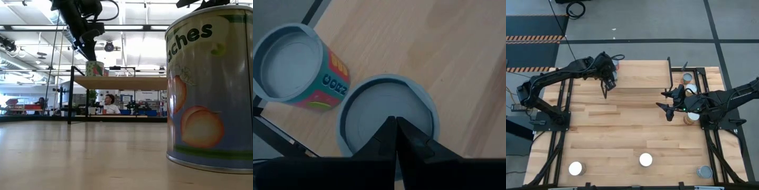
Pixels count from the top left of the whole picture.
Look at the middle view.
The depth of point (266, 114) is 7.5 in.
The range from the camera to the pink can near (298, 66) is 5.3 in.
Comparing how far point (500, 124) and point (403, 69) are from the camera, the nearer is point (403, 69).
Relative to the camera, point (386, 16) sits at a depth of 7.4 in.
The distance separating the pink can near (298, 66) and point (392, 35) is roughly 3.9 in.
In this image, the depth of point (407, 99) is roughly 4.3 in.
Along the camera's viewing axis, point (357, 75) is 7.1 in out.
As far as I can tell, point (392, 35) is 7.2 in from the camera.
